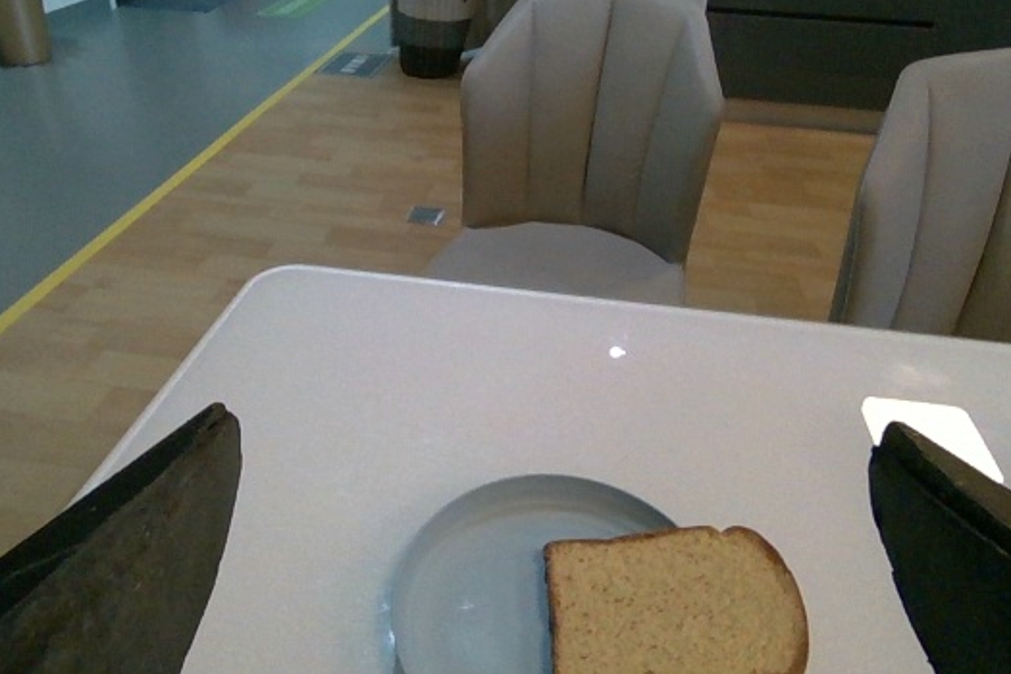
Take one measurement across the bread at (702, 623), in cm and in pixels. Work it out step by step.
True span ≈ 13.9 cm
Opposite edges: (552, 635), (805, 615)
Span in pixels = √((805 - 552)² + (635 - 615)²) = 254 px
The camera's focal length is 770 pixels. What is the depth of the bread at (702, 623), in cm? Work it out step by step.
Depth = focal length · true span / span in pixels = 770 · 13.9 / 254 = 42.1 cm
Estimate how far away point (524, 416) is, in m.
0.639
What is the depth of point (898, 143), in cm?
98.5
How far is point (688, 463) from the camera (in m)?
0.592
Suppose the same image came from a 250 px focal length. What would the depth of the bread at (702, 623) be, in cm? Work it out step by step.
Depth = focal length · true span / span in pixels = 250 · 13.9 / 254 = 13.7 cm
